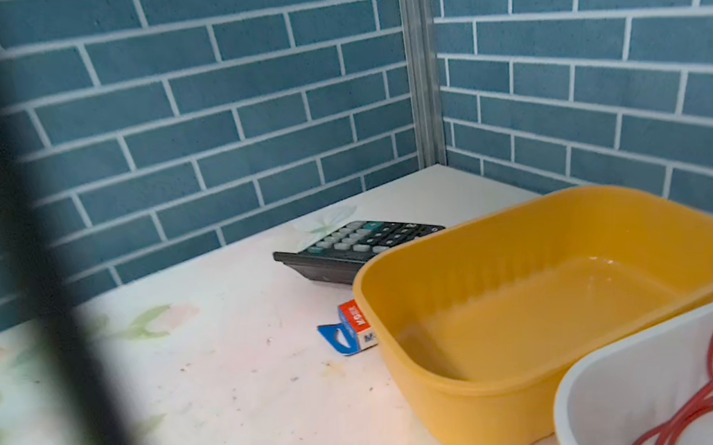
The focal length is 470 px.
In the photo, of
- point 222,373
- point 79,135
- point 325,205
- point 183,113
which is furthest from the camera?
point 325,205

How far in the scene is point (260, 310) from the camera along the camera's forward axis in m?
0.439

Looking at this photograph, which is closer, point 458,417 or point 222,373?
point 458,417

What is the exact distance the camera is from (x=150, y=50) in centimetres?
56.8

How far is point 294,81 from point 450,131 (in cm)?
23.9

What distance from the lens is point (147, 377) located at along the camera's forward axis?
38.4 cm

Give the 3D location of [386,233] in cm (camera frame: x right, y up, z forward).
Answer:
(3.4, -1.4, 48.2)

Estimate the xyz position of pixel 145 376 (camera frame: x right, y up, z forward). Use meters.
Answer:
(-0.164, -0.117, 0.385)

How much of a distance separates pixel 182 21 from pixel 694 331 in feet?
1.846

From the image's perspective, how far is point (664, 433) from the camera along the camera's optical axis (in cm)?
21.8

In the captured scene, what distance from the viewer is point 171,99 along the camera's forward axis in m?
0.587

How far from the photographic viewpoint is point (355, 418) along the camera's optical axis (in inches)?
11.51

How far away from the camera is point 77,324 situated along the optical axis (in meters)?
0.473

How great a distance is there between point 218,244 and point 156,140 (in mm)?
135

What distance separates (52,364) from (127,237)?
0.653 feet

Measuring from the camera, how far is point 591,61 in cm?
49.3

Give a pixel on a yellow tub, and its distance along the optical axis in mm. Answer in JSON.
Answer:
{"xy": [470, 423], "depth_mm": 219}

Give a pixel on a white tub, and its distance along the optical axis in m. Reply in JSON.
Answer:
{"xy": [579, 393], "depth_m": 0.197}

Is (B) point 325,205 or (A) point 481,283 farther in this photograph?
(B) point 325,205
